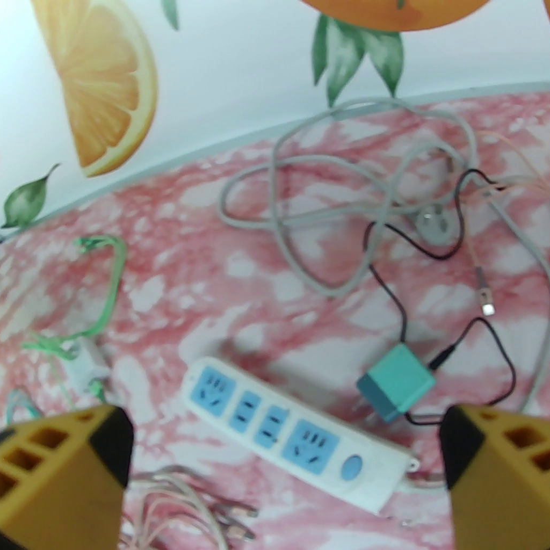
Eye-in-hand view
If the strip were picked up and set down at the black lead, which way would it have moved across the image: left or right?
right
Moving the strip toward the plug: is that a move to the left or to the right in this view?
right
